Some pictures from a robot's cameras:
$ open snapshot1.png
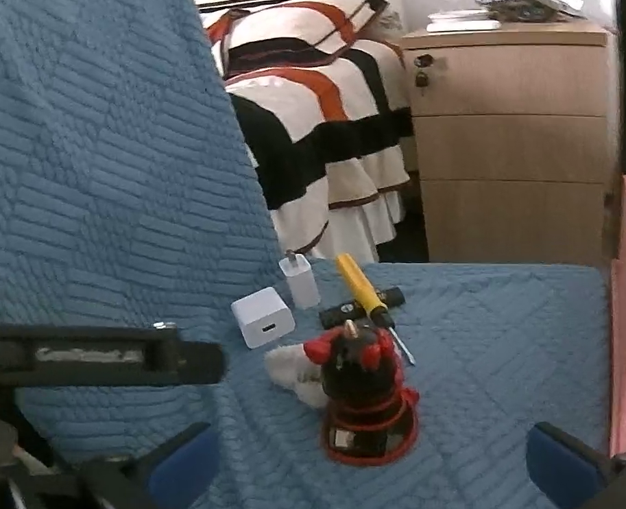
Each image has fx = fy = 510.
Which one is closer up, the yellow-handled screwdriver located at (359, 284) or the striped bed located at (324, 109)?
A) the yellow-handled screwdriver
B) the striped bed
A
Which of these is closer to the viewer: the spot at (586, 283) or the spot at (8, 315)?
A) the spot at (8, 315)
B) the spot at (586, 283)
A
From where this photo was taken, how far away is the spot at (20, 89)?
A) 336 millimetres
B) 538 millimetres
A
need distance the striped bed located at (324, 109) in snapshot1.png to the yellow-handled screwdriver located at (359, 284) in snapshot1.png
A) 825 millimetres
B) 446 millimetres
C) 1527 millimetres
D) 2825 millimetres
B
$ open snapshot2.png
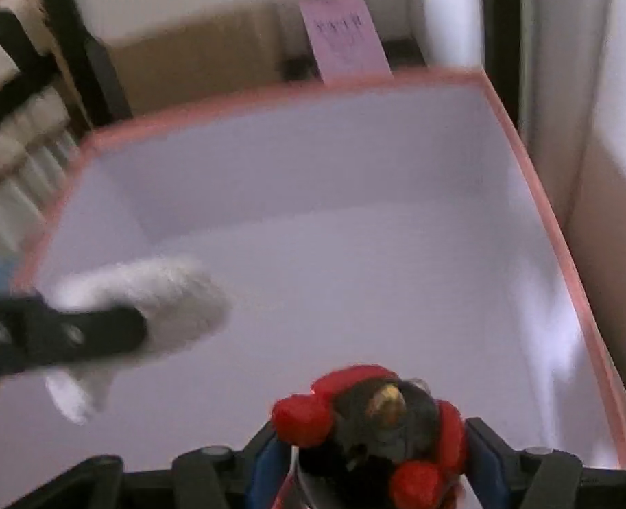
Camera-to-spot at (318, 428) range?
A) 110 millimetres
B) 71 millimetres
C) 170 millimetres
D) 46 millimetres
A
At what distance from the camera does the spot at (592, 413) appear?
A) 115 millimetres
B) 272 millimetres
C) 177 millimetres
C
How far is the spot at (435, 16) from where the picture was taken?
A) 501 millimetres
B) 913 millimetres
B
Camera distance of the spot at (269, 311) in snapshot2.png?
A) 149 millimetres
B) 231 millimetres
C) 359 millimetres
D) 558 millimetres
C
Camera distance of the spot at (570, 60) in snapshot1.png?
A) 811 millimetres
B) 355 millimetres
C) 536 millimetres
A
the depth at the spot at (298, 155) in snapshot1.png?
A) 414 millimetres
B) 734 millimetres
B
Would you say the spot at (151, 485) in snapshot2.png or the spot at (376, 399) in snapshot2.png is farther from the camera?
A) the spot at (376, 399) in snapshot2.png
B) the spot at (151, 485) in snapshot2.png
A
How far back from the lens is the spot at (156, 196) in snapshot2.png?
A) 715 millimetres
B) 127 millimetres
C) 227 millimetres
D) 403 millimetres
D
